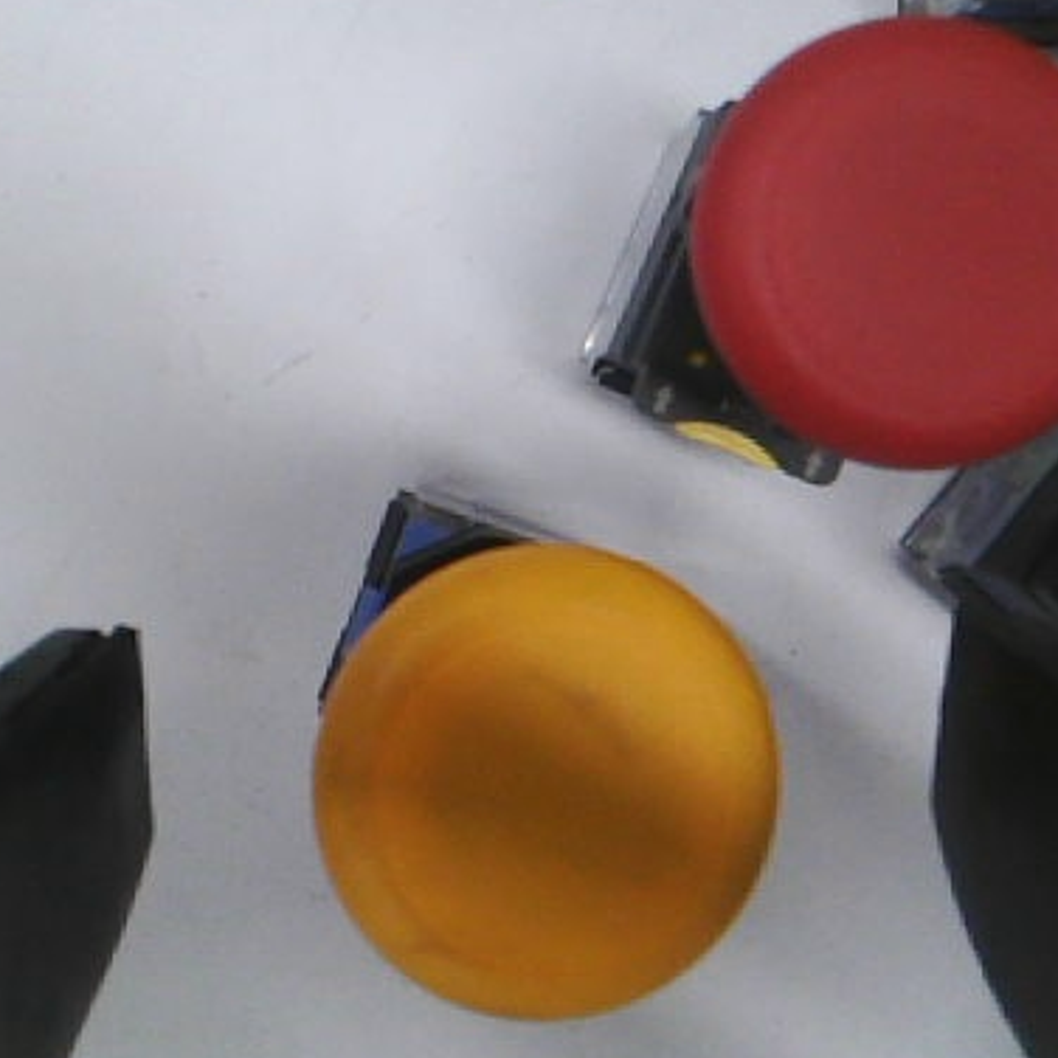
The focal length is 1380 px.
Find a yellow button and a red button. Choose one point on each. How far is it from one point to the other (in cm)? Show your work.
Yellow button: at (550, 741), depth: about 11.2 cm
Red button: at (918, 212), depth: about 11.6 cm
Difference in the image plane: about 5.3 cm
Depth difference = 11.6 - 11.2 = 0.4 cm
Distance = sqrt(difference in the image plane^2 + depth difference^2) = sqrt(5.3^2 + 0.4^2) = 5.3 cm
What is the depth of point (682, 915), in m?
0.114
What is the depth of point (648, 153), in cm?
18.9
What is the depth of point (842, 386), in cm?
11.5
